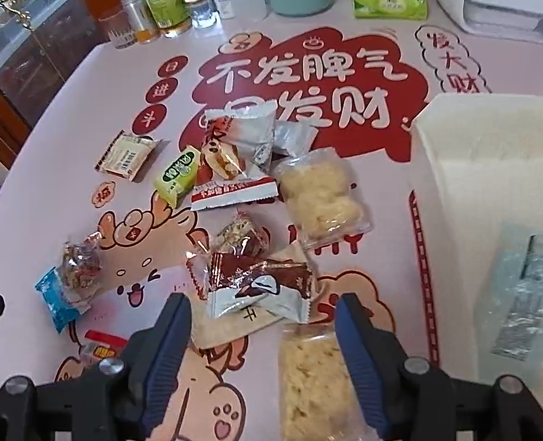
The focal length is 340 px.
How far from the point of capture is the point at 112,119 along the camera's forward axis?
1.537 ft

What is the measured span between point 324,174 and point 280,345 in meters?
0.15

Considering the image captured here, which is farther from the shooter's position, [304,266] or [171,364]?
[304,266]

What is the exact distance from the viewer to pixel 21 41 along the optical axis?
1.05 meters

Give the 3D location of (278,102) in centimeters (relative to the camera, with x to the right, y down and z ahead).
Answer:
(1.0, -14.9, 40.8)

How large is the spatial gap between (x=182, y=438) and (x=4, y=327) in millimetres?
283

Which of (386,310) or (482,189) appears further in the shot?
(482,189)

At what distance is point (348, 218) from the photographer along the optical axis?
27.7cm

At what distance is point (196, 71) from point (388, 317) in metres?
0.45

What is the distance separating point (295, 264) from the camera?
0.27 metres

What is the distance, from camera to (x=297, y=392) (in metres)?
0.21

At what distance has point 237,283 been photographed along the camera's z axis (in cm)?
25.5

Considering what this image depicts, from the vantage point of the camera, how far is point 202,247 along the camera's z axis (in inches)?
12.62

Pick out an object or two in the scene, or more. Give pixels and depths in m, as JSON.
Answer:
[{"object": "pale blue flat packet", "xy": [528, 290], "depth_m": 0.204}, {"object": "dark red-brown packet", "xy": [255, 274], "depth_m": 0.259}, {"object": "white plastic bin", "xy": [509, 141], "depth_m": 0.278}, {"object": "pink worktop", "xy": [509, 65], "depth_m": 0.378}]

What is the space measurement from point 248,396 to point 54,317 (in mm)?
213

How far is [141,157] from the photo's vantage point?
0.39m

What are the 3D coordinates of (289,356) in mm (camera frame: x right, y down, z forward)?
(14, 99, 231)
